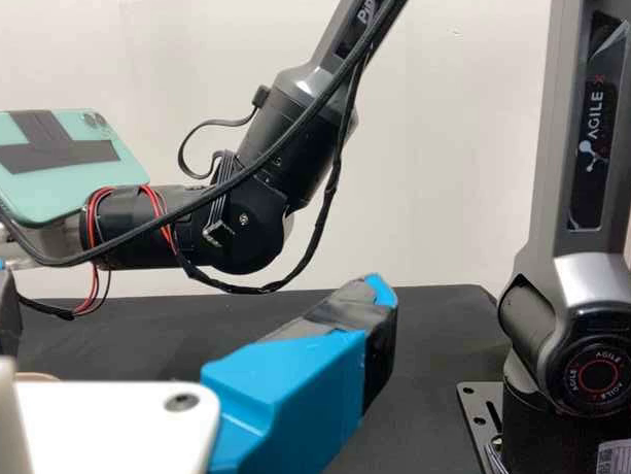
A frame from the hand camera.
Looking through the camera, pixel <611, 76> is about 24.6 cm away.
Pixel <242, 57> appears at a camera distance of 65.1 cm.
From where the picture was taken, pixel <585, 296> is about 25.5 cm away.
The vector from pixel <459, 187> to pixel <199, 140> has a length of 41.3 cm.
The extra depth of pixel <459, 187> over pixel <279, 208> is 37.8 cm.
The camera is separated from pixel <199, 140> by 71.4 cm.
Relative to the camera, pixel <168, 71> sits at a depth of 66.8 cm.
